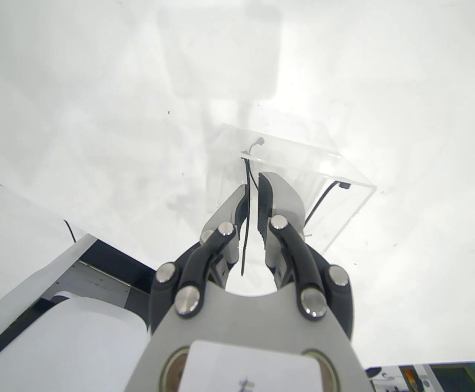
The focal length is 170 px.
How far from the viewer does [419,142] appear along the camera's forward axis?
117 millimetres

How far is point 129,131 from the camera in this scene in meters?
0.12

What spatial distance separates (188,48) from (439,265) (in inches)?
12.54

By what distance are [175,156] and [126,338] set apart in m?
0.34

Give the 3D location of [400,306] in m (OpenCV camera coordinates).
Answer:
(0.219, 0.180, 0.243)

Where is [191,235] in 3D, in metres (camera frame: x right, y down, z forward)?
(-0.067, 0.057, 0.183)

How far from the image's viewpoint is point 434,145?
0.12 metres

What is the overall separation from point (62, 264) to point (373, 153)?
53.1 cm

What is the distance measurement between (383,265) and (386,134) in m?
0.16

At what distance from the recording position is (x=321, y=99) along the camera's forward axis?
4.12 inches

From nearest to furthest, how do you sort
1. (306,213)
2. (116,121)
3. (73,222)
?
(116,121)
(306,213)
(73,222)

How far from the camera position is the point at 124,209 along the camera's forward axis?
16.7 centimetres

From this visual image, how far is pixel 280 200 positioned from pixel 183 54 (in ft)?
0.33

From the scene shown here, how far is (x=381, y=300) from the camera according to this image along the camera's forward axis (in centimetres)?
23.7

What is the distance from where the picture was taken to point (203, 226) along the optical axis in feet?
0.57

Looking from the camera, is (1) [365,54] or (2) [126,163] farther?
(2) [126,163]

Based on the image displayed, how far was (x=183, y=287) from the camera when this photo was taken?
62 mm

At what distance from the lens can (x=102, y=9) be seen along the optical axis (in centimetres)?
8.7

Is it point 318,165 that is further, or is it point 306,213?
point 306,213

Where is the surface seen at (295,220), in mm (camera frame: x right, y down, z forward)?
(24, 21, 92)

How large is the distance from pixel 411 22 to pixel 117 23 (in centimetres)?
15.6

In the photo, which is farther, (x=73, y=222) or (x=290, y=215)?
(x=73, y=222)

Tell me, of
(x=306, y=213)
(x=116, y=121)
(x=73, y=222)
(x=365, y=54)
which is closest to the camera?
(x=365, y=54)
